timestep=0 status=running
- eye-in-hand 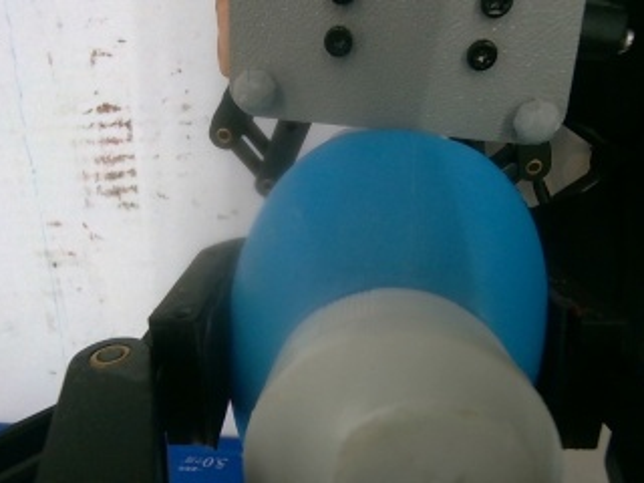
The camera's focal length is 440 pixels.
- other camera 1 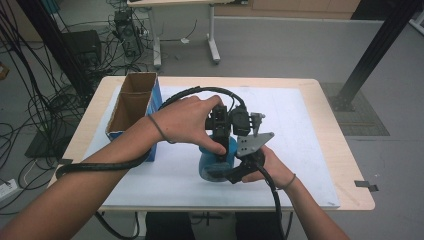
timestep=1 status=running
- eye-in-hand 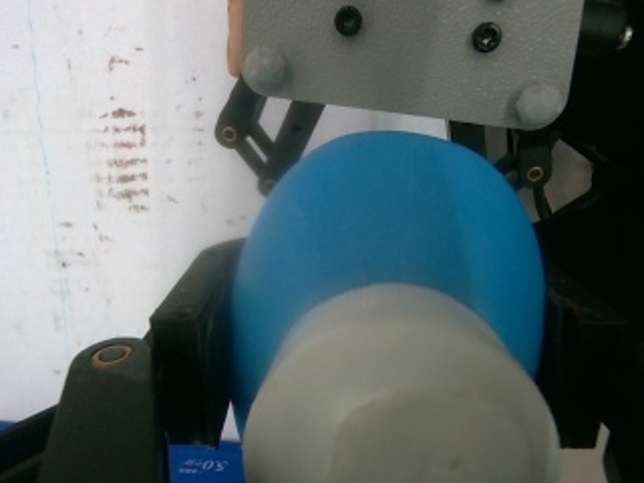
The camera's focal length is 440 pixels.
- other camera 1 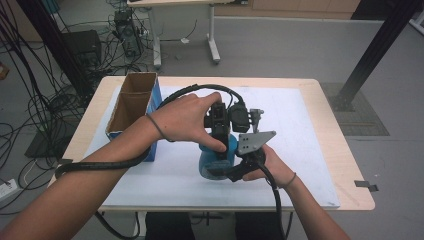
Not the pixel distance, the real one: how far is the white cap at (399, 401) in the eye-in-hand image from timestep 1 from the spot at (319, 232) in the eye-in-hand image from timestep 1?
3.5 cm.

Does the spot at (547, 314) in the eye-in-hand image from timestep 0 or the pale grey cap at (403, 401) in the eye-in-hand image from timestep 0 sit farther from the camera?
The spot at (547, 314) in the eye-in-hand image from timestep 0.

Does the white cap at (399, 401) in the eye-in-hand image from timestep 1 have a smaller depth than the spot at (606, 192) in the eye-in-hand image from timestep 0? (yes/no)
Yes.

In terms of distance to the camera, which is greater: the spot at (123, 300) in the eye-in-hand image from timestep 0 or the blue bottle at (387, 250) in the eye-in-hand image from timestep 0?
The spot at (123, 300) in the eye-in-hand image from timestep 0.

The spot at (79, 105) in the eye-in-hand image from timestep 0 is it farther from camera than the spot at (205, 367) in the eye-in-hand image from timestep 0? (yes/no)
Yes.

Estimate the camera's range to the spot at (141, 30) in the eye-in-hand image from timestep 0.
29.8 cm.

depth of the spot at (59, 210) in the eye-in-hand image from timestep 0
31.3 cm.

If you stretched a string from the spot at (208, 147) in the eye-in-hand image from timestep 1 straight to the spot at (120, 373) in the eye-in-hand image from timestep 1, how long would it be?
25.0 cm.

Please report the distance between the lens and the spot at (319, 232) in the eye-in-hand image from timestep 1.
7.6 cm.

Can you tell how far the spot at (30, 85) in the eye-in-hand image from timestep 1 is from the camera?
29.7 cm.

